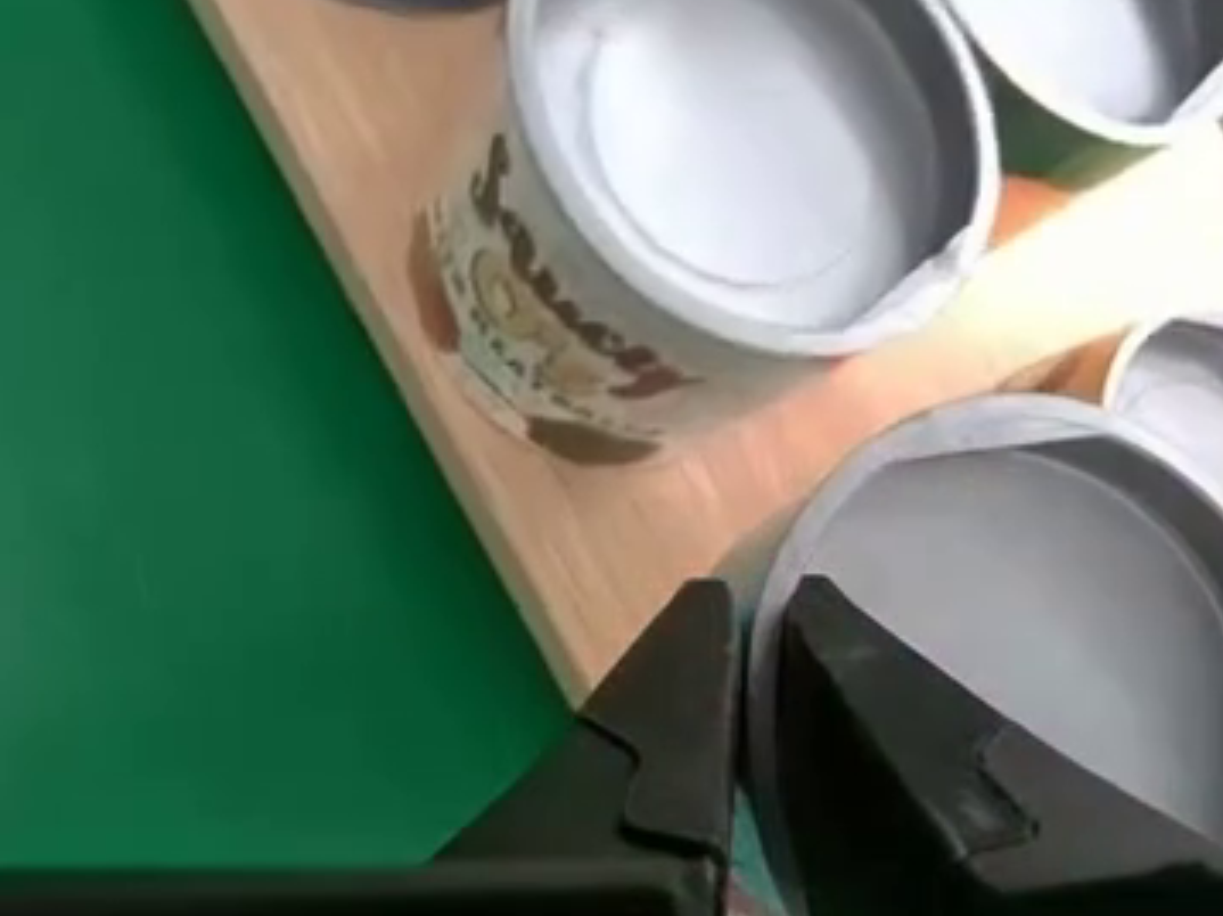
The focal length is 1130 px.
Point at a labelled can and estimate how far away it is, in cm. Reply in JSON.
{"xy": [705, 220], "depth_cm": 12.8}
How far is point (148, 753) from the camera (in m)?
0.178
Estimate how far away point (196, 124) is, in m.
0.203
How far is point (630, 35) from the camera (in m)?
0.130
